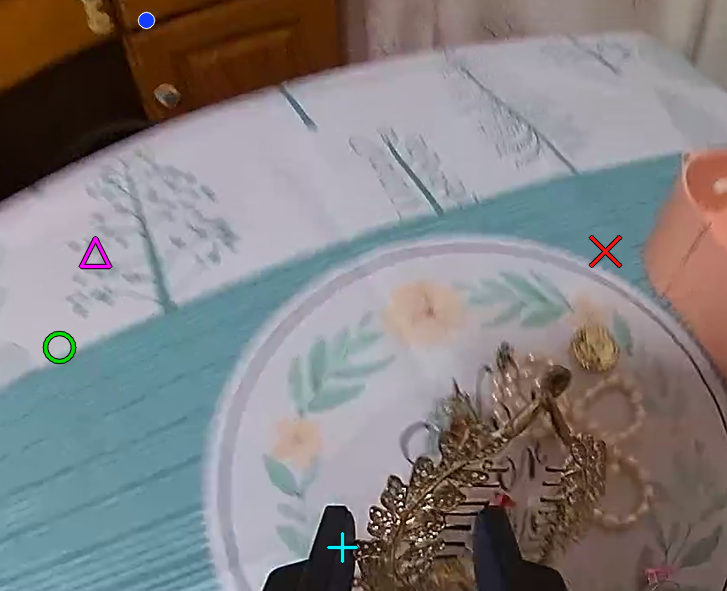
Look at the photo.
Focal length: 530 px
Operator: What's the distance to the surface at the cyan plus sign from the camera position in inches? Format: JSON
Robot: {"answer_in": 4.0}
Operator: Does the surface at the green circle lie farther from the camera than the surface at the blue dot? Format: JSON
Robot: {"answer": false}
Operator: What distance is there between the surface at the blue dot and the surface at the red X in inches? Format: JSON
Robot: {"answer_in": 28.5}
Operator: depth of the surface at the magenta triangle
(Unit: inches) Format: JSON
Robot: {"answer_in": 9.4}
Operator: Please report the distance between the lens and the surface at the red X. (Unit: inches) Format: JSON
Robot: {"answer_in": 8.8}
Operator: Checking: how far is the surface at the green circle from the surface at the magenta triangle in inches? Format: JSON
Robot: {"answer_in": 2.1}
